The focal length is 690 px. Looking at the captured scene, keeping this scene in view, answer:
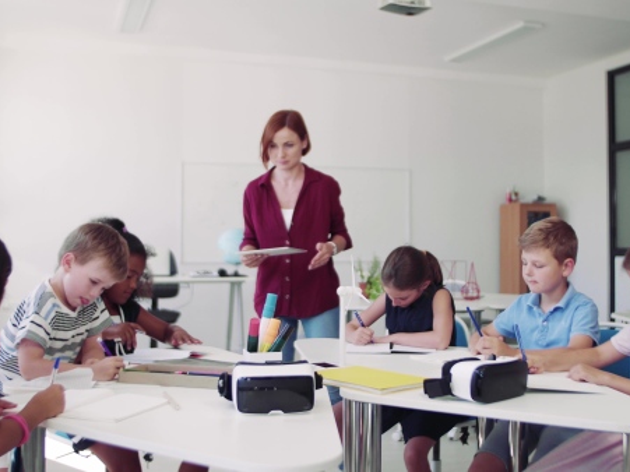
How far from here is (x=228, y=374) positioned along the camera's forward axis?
1360mm

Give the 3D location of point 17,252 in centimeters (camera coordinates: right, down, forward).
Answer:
(-257, 14, 595)

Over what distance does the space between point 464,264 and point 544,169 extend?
4.98 ft

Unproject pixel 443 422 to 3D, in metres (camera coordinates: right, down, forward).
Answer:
(0.38, 0.56, 2.06)

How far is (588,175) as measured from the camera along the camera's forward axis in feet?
23.5

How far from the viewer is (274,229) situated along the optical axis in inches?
104

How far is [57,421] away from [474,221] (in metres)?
6.54

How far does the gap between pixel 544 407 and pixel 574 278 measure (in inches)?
251

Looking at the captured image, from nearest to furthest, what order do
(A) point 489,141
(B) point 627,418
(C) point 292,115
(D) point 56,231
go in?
(B) point 627,418
(C) point 292,115
(D) point 56,231
(A) point 489,141

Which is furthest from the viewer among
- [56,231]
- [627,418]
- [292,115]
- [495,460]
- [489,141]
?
[489,141]

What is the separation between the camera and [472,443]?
3434mm

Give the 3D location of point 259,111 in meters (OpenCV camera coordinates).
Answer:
(-0.54, -1.21, 6.66)

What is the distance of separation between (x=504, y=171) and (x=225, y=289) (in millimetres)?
3351

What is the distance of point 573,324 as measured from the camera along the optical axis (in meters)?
1.97

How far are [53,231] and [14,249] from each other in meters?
0.35

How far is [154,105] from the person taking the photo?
6.35 metres

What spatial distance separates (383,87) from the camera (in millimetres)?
7090

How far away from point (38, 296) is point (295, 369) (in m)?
0.77

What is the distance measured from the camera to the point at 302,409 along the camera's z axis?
1.29 m

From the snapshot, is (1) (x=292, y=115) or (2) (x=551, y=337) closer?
(2) (x=551, y=337)

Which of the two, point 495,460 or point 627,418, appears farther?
point 495,460

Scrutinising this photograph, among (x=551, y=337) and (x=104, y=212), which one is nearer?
(x=551, y=337)

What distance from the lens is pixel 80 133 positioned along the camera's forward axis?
20.1 feet
